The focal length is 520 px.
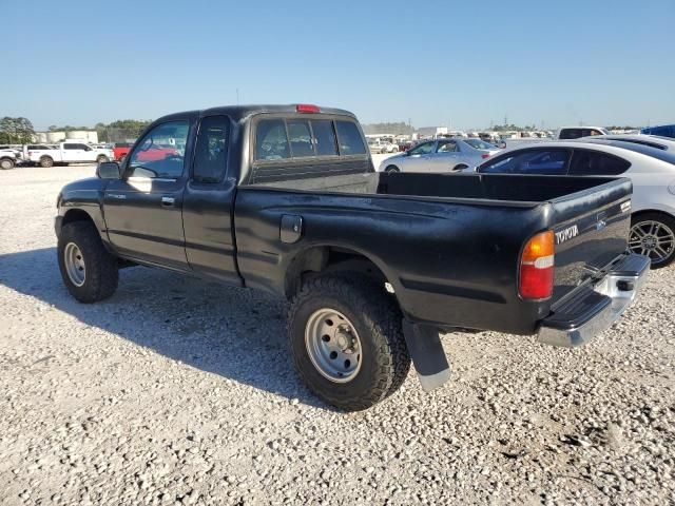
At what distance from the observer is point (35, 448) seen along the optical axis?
292 centimetres

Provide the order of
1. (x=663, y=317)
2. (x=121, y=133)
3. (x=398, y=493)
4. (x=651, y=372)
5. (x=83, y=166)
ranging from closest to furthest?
1. (x=398, y=493)
2. (x=651, y=372)
3. (x=663, y=317)
4. (x=83, y=166)
5. (x=121, y=133)

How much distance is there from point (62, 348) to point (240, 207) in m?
2.07

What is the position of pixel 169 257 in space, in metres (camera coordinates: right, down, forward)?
(-1.42, 0.04, 4.38)

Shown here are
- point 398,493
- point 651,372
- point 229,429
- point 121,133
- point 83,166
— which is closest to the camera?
point 398,493

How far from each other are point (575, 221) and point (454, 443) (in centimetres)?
138

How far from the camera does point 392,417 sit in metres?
3.17

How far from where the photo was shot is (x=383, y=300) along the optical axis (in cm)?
308

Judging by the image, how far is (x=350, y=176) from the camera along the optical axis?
15.6 feet

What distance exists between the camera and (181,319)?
4891 mm

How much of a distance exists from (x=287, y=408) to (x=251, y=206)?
1359 mm

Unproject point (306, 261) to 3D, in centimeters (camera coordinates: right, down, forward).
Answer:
(-21, 6, 345)

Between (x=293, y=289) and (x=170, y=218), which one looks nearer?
(x=293, y=289)

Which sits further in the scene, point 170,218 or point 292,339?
point 170,218

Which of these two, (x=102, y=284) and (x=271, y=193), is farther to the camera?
(x=102, y=284)

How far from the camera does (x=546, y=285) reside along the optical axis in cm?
252

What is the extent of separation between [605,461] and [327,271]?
6.15ft

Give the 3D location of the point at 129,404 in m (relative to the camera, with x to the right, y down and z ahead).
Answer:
(-1.36, 0.99, 3.39)

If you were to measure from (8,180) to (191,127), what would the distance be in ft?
71.4

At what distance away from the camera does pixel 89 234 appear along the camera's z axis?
523 centimetres

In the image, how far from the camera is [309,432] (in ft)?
10.00

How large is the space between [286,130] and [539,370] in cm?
267

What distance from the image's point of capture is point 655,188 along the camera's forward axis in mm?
6043
